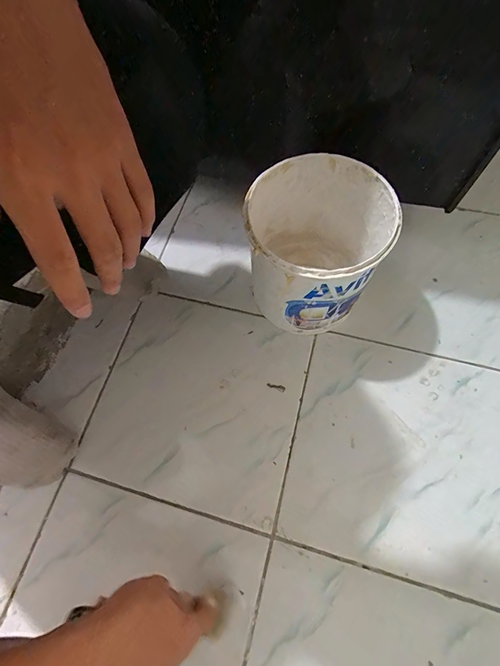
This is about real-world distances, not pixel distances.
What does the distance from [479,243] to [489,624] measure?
1.794ft

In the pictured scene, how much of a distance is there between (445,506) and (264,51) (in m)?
0.62

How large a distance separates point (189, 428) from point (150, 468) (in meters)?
0.07

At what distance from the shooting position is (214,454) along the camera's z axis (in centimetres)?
45.7

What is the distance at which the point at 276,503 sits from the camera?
43.0 cm

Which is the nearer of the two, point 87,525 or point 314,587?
point 314,587

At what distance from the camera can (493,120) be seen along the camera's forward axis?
0.826ft

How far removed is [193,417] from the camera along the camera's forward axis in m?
0.48

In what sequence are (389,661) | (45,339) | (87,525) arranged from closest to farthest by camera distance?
(389,661) < (87,525) < (45,339)

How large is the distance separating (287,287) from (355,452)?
250 mm

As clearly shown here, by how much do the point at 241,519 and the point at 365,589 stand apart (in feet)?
0.56

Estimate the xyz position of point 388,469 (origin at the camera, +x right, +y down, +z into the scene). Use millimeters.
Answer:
(188, 185, 436)

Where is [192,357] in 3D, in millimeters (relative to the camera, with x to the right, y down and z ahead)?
(-93, 39, 518)

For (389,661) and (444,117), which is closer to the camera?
(444,117)

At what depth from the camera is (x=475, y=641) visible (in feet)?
1.22

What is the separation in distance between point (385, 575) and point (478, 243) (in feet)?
1.77

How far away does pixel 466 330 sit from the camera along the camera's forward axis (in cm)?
50.3

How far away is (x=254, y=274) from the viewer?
1.467 feet

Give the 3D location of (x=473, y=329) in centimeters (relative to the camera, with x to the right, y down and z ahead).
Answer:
(35.0, -0.5, 50.5)

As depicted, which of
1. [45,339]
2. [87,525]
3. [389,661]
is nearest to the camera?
[389,661]

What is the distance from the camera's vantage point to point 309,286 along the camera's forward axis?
14.27 inches

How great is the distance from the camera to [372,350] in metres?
0.50
